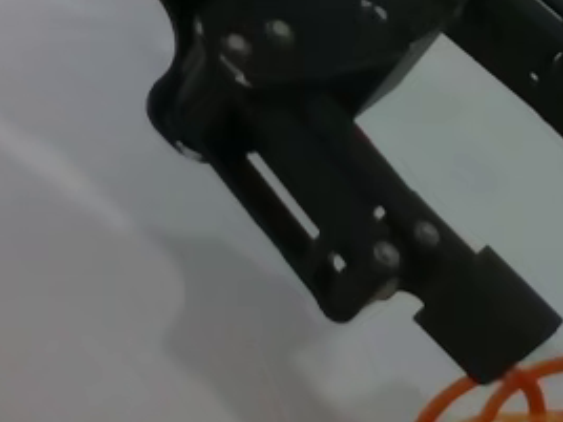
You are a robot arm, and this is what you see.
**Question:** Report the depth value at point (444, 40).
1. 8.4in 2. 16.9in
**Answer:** 2

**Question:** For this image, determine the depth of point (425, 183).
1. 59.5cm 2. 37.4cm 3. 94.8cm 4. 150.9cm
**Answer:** 2

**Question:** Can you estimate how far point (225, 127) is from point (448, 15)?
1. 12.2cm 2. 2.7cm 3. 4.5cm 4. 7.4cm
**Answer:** 3

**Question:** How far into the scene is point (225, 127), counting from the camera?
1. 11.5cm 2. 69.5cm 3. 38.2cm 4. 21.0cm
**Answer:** 4

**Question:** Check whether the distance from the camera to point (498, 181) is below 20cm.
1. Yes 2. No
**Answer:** 2

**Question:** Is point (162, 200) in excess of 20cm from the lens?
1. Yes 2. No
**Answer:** 1

